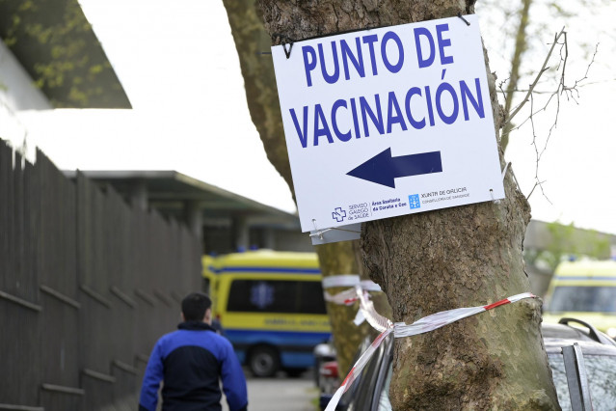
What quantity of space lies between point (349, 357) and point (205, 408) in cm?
565

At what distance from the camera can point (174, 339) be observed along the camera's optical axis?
12.5 meters

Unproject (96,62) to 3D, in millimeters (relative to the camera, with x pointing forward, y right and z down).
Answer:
(32204, -3455, -2343)

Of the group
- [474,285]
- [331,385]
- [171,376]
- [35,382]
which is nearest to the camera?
[474,285]

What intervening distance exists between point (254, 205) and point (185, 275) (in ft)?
95.3

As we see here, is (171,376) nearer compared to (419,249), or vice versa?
(419,249)

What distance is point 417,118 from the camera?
6936 millimetres

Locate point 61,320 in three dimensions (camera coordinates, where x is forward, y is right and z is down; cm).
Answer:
(1726, -216, 101)

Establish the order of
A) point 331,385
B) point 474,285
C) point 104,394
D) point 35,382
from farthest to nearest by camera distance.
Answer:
point 331,385 > point 104,394 > point 35,382 > point 474,285

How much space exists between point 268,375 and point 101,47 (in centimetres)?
1750

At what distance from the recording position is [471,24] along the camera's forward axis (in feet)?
23.0

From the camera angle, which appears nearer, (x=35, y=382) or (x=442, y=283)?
(x=442, y=283)

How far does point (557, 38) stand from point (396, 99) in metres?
1.06

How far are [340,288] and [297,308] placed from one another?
2907 centimetres

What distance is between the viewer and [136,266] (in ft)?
89.8

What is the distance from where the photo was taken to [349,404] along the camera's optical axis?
10823mm

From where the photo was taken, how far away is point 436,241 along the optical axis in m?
6.83

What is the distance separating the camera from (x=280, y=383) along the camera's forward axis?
43.5 meters

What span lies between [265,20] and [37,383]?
26.6 ft

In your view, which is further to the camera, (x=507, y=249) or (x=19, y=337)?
(x=19, y=337)

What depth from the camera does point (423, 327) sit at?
6.85m

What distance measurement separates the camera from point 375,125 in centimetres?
697

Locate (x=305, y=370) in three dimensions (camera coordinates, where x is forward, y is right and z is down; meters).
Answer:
(48.62, -0.07, 4.08)
